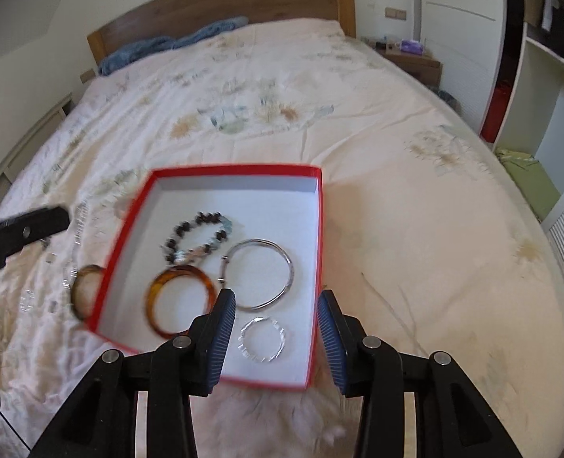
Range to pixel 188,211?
Roughly 10.7 inches.
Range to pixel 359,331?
Roughly 3.2 inches.
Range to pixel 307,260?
Roughly 8.9 inches.
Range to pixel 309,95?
Roughly 17.4 inches.
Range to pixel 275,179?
Roughly 10.4 inches.
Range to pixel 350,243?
Roughly 8.7 inches.
